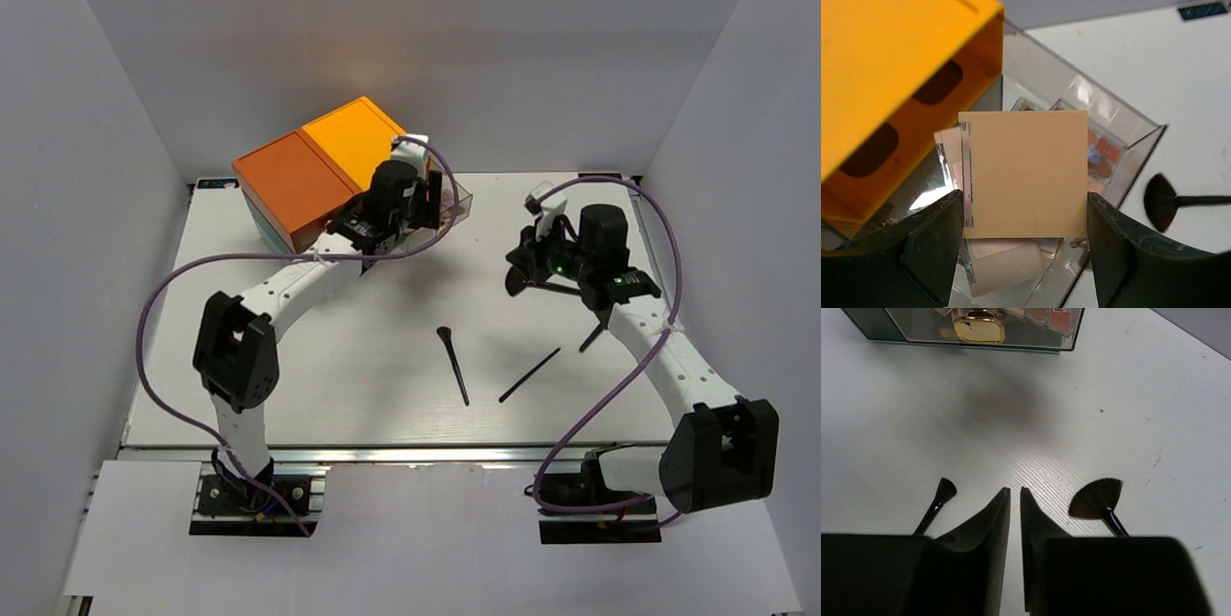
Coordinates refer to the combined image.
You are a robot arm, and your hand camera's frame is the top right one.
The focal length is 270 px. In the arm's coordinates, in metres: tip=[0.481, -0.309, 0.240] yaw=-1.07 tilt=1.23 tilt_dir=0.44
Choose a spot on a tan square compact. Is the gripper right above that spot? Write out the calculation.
Tan square compact: pixel (1027, 171)
Where the gripper would land: (1025, 198)
Error right in the picture: about -0.001 m
Error up in the picture: about 0.010 m
Picture right, in the arm's axes = (cos(yaw), sin(yaw)) = (cos(-1.07), sin(-1.07)) = (0.480, -0.877)
Picture up, in the arm's axes = (-sin(yaw), cos(yaw)) = (0.877, 0.480)
Move = error right * picture right + error up * picture up = -0.001 * (0.480, -0.877) + 0.010 * (0.877, 0.480) = (0.008, 0.006) m
Goal = tip + move = (0.481, -0.309) + (0.008, 0.006) = (0.489, -0.303) m
Length of the move = sqrt(0.008^2 + 0.006^2) = 0.010 m
Lined up (within 0.02 m)? 0.010 < 0.02, so yes
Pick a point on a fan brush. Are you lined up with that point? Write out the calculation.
Fan brush: pixel (1160, 200)
Where the gripper would land: (1025, 198)
Error right in the picture: about 0.211 m
Error up in the picture: about 0.049 m
Picture right, in the arm's axes = (cos(yaw), sin(yaw)) = (cos(-1.07), sin(-1.07)) = (0.480, -0.877)
Picture up, in the arm's axes = (-sin(yaw), cos(yaw)) = (0.877, 0.480)
Move = error right * picture right + error up * picture up = 0.211 * (0.480, -0.877) + 0.049 * (0.877, 0.480) = (0.144, -0.162) m
Goal = tip + move = (0.481, -0.309) + (0.144, -0.162) = (0.625, -0.471) m
Length of the move = sqrt(0.144^2 + (-0.162)^2) = 0.217 m
Lined up (within 0.02 m)? 0.217 >= 0.02, so no
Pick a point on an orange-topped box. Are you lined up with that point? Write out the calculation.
Orange-topped box: pixel (896, 76)
Where the gripper would land: (1025, 198)
Error right in the picture: about -0.073 m
Error up in the picture: about 0.062 m
Picture right, in the arm's axes = (cos(yaw), sin(yaw)) = (cos(-1.07), sin(-1.07)) = (0.480, -0.877)
Picture up, in the arm's axes = (-sin(yaw), cos(yaw)) = (0.877, 0.480)
Move = error right * picture right + error up * picture up = -0.073 * (0.480, -0.877) + 0.062 * (0.877, 0.480) = (0.019, 0.094) m
Goal = tip + move = (0.481, -0.309) + (0.019, 0.094) = (0.500, -0.215) m
Length of the move = sqrt(0.019^2 + 0.094^2) = 0.096 m
Lined up (within 0.02 m)? 0.096 >= 0.02, so no
